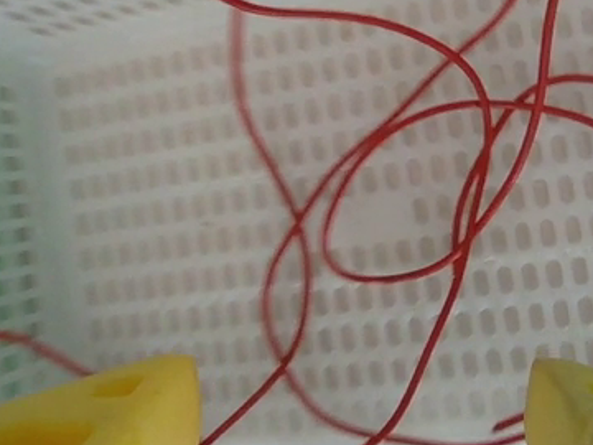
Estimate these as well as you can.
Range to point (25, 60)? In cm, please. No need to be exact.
29 centimetres.

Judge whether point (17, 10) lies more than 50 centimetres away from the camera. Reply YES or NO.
NO.

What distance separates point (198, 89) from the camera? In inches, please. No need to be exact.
11 inches.

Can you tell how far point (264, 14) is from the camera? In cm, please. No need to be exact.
26 centimetres.

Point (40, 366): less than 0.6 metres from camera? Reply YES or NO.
YES.

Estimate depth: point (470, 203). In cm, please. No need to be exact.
25 centimetres.

